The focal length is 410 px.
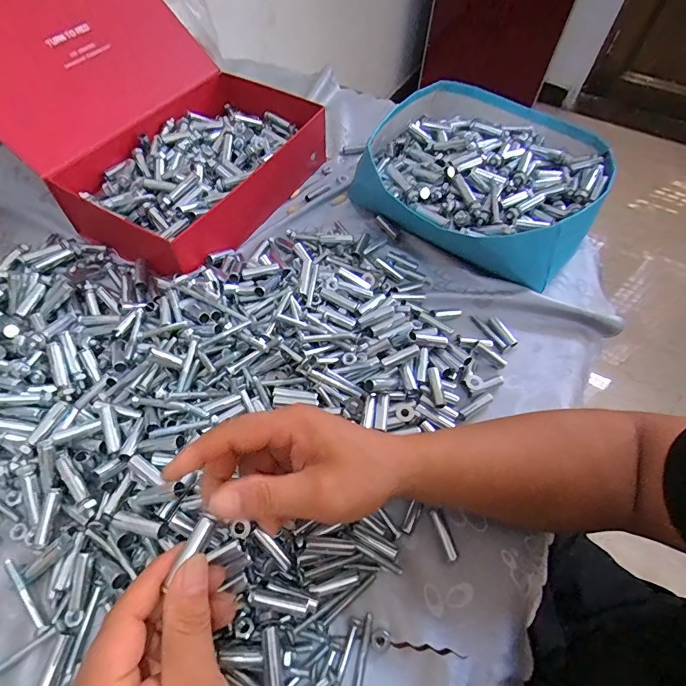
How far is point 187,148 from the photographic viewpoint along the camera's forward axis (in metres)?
0.496

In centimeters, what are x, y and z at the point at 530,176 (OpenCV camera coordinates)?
(22.1, -19.7, 48.1)

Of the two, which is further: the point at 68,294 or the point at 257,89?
the point at 257,89

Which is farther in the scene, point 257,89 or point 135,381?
point 257,89

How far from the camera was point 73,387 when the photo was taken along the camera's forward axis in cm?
37.1

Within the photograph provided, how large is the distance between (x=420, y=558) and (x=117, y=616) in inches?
8.65

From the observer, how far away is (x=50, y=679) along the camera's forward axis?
273 mm

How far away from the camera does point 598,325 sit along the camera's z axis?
46.3cm

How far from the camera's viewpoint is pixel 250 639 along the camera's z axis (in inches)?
11.18

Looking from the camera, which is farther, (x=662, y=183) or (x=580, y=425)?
(x=662, y=183)

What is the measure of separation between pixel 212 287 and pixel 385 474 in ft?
0.864

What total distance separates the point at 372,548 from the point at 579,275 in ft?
1.358

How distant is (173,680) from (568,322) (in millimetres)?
471

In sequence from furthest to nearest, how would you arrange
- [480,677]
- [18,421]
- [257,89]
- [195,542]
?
[257,89] → [18,421] → [480,677] → [195,542]

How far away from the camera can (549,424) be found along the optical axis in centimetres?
32.7

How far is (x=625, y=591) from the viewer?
469mm

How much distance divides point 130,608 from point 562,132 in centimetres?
67.0

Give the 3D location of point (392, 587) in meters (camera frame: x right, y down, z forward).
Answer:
(0.038, 0.191, 0.318)

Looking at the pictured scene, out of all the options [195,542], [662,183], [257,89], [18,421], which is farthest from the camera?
[662,183]

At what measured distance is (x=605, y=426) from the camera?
1.070 feet

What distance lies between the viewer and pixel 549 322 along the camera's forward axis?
18.40 inches

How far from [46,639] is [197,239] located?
35.6cm

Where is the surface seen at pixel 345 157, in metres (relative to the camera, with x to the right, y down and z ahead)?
(0.004, -0.276, 0.608)
